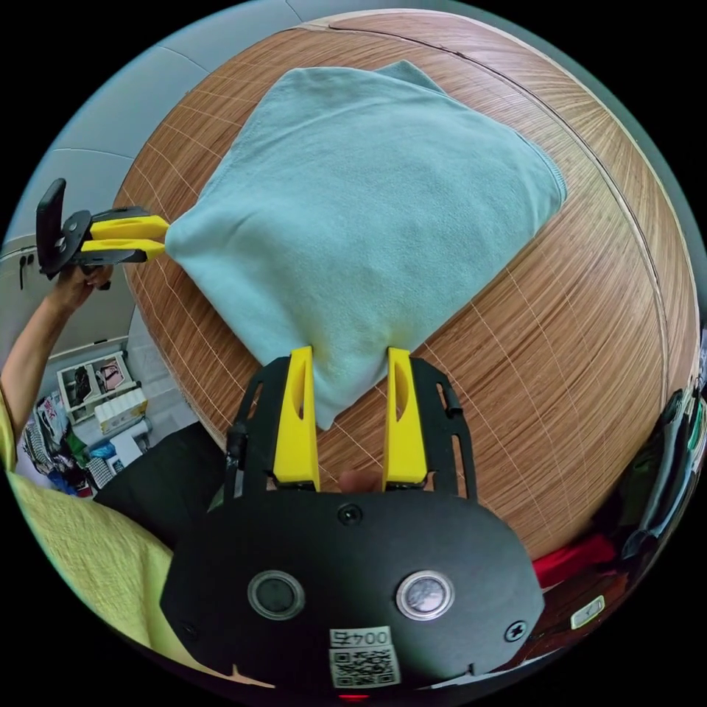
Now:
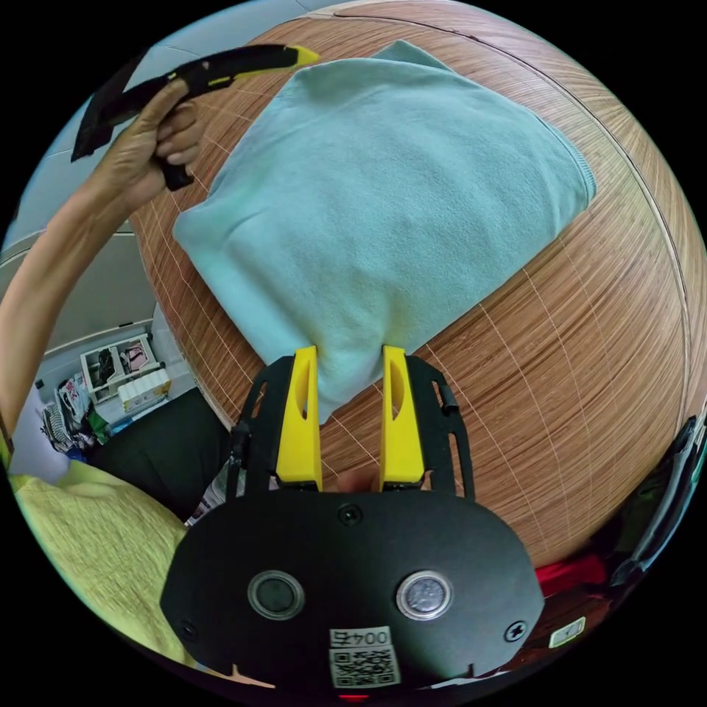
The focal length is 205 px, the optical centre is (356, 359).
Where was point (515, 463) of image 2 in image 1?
[511, 448]
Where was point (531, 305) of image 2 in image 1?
[512, 298]
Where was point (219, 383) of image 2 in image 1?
[207, 393]
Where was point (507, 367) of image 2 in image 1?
[496, 355]
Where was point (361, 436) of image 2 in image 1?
[360, 436]
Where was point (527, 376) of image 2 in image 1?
[514, 362]
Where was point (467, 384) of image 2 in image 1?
[460, 374]
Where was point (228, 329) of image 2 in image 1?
[217, 335]
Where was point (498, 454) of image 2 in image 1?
[495, 440]
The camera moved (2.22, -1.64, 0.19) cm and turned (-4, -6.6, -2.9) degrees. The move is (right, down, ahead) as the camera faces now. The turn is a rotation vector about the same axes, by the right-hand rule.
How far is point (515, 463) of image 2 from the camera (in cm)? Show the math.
Same point in image 1: (511, 448)
Lens distortion: too large to triangulate
Estimated depth ≈ 19.0 cm
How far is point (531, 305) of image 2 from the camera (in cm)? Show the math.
Same point in image 1: (512, 298)
Lens distortion: too large to triangulate
Estimated depth ≈ 14.3 cm
